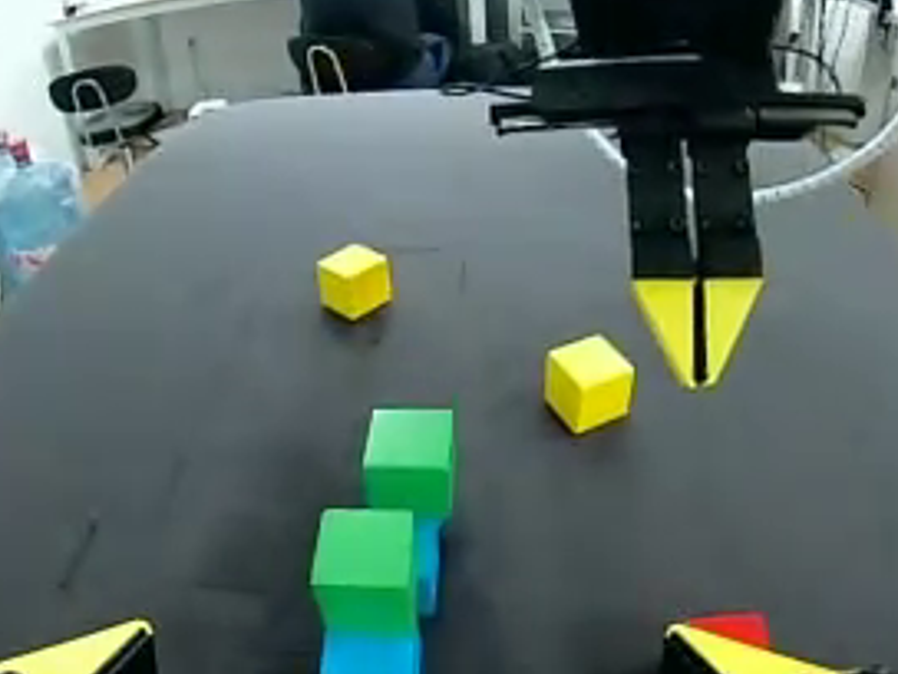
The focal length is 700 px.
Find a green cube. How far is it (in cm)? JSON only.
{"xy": [361, 579], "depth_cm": 20.6}
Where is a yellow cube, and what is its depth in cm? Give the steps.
Position in the image: (589, 384)
Opposite edges: (572, 345), (605, 420)
Apparent size = √((605 − 572)² + (420 − 345)²) = 82 px
Physical size ≈ 3.9 cm
Distance = focal length × physical size ÷ apparent size = 700 × 3.9 ÷ 82 = 33.3 cm
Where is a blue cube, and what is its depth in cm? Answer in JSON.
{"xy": [368, 665], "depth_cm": 21.2}
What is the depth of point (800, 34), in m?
2.147
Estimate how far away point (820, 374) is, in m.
0.340
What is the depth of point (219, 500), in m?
0.312
